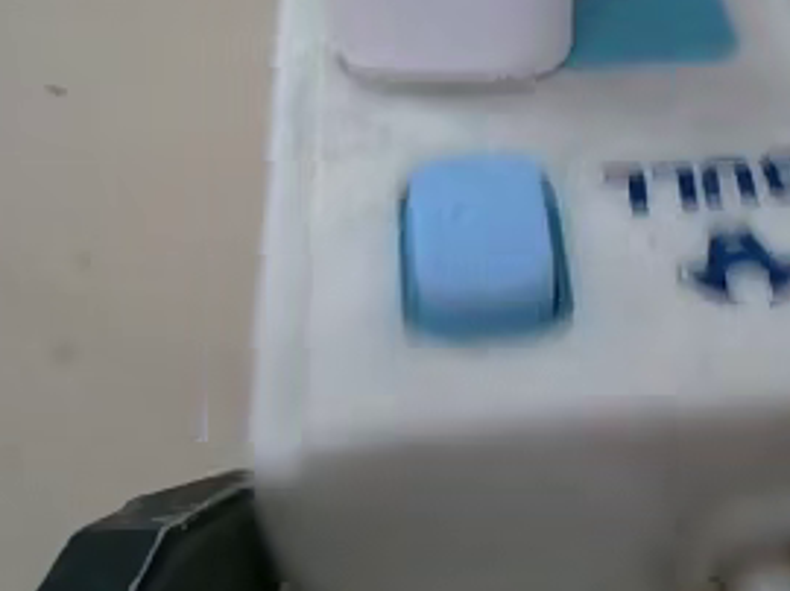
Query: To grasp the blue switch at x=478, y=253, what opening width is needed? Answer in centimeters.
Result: 1.3 cm.
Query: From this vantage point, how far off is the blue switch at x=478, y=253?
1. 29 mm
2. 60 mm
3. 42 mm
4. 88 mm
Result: 4
